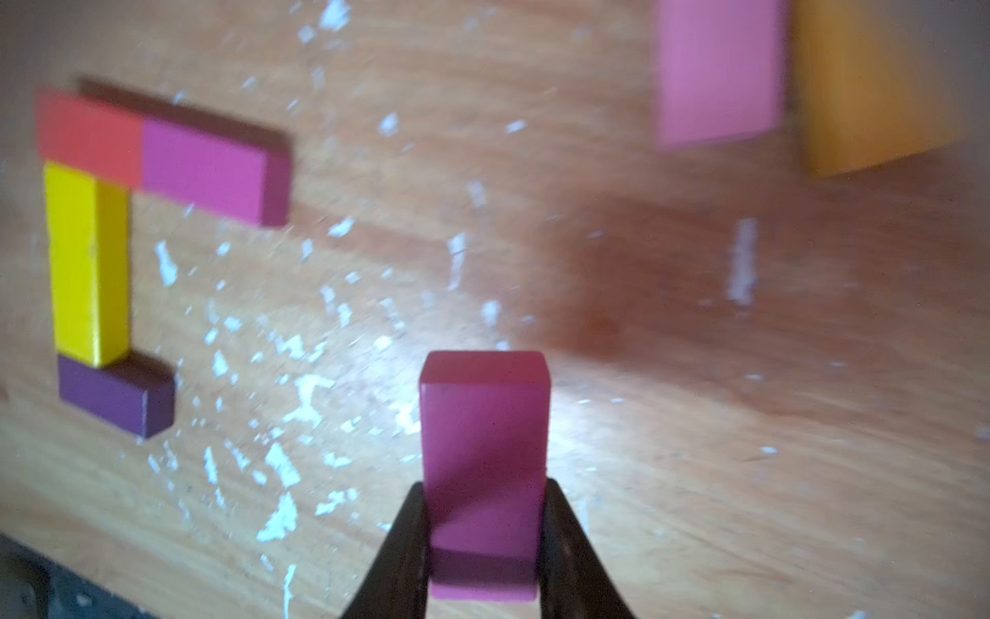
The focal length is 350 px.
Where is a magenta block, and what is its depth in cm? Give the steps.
Location: (482, 392)
Edge pixels: (423, 476), (546, 477)
Size in the image = √((546 - 423)² + (477 - 476)²) = 123 px
True size ≈ 2.9 cm
Distance from the camera = focal length × true size / size in the image = 350 × 2.9 / 123 = 8.3 cm
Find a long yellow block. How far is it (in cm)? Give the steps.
Location: (87, 202)
Edge pixels: (85, 173), (97, 367)
Size in the image = √((97 - 85)² + (367 - 173)²) = 194 px
True size ≈ 9.1 cm
Distance from the camera = focal length × true size / size in the image = 350 × 9.1 / 194 = 16.4 cm
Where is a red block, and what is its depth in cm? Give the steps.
Location: (91, 136)
Edge pixels: (79, 169), (101, 103)
Size in the image = √((101 - 79)² + (169 - 103)²) = 70 px
True size ≈ 3.1 cm
Distance from the camera = focal length × true size / size in the image = 350 × 3.1 / 70 = 15.5 cm
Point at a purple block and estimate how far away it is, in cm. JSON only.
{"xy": [125, 392], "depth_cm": 18.1}
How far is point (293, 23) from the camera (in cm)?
14.2
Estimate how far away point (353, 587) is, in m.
0.19
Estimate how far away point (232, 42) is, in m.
0.15
